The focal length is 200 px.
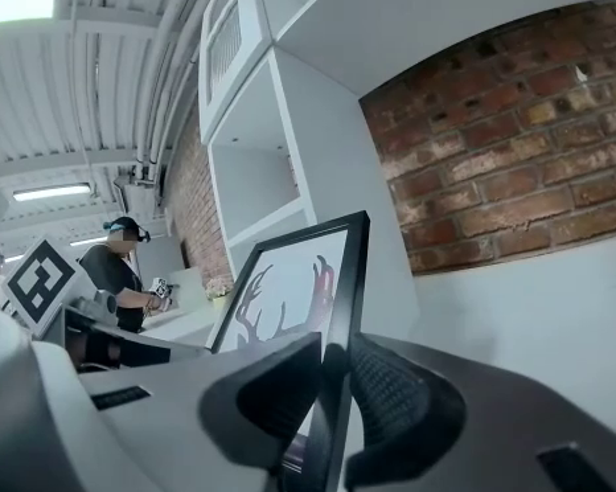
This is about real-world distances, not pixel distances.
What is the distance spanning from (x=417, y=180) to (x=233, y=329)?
445 mm

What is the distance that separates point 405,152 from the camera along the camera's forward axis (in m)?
0.400

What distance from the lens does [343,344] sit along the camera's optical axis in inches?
4.39

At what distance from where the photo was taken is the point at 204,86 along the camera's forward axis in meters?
0.399

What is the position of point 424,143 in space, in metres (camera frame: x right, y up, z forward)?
(0.254, 0.230, 0.362)

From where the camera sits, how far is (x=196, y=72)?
1249 mm

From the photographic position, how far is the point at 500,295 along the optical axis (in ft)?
0.797

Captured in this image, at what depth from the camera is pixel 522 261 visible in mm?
214

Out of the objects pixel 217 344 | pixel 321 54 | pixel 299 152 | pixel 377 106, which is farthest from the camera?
pixel 377 106

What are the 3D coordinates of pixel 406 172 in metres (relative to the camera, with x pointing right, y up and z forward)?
(0.226, 0.172, 0.409)

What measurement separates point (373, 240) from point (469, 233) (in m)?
0.246

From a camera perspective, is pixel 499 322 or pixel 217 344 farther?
pixel 499 322

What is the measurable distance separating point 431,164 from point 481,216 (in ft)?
0.512

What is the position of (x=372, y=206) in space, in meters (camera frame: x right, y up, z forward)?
(0.101, 0.062, 0.300)

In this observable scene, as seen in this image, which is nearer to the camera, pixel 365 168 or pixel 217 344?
pixel 217 344

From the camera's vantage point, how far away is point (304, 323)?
131 millimetres

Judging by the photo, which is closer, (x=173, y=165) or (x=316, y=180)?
(x=316, y=180)

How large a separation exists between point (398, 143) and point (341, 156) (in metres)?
0.240

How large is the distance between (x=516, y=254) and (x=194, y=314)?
5.204 ft

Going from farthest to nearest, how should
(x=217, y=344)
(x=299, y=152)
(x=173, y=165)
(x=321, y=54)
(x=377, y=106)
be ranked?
(x=173, y=165), (x=377, y=106), (x=321, y=54), (x=299, y=152), (x=217, y=344)

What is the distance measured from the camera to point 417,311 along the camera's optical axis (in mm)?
345

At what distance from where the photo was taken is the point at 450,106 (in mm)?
301

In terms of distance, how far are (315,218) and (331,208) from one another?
32 mm
